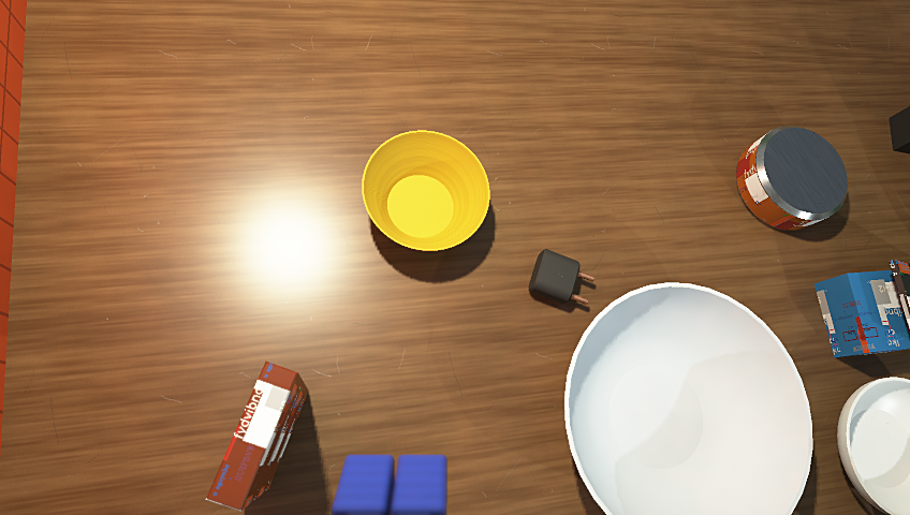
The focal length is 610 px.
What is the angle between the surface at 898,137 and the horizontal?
90°
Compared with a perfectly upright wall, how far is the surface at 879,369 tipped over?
90°
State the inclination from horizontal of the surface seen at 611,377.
10°
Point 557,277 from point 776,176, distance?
20.7 centimeters
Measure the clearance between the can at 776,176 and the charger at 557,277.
16.1 centimeters
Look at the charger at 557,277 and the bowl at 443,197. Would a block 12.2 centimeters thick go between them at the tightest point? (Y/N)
N
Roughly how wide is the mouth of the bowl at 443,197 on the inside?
8.9 centimeters
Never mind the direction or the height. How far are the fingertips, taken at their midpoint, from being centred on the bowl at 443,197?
17.9 centimeters
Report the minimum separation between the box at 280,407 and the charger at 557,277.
17.4 centimeters
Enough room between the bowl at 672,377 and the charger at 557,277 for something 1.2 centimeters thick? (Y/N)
Y
